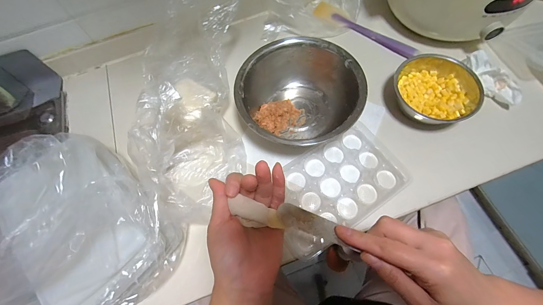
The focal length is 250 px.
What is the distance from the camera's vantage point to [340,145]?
17.78 inches

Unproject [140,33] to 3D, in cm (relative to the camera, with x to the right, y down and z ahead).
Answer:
(-29.5, -27.0, 55.9)

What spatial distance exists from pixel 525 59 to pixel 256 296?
2.132 ft

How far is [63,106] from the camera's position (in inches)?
21.13

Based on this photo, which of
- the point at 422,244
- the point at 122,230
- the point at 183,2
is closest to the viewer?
the point at 422,244

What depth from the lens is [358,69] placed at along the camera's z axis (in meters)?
0.422

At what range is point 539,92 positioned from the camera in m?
0.498

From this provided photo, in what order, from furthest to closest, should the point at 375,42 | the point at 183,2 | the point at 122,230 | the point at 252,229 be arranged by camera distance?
the point at 375,42 → the point at 183,2 → the point at 122,230 → the point at 252,229

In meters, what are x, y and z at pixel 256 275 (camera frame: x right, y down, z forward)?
(-0.014, 0.112, 0.225)

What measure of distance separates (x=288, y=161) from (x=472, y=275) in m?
0.288

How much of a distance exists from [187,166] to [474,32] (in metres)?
0.604

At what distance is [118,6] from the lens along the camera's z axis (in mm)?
515

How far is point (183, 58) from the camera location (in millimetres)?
511

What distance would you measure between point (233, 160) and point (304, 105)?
0.594 feet

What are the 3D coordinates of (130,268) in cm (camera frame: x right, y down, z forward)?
(-18.2, 15.0, 32.1)

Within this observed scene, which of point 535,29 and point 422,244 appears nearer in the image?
point 422,244

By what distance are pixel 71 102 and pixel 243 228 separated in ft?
1.761

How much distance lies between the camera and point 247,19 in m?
0.609

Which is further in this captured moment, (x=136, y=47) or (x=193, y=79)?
(x=136, y=47)

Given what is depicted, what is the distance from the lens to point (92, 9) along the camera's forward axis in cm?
50.1

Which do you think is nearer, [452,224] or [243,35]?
[452,224]

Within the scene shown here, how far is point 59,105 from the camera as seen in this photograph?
1.766 ft

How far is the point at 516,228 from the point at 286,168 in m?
1.044
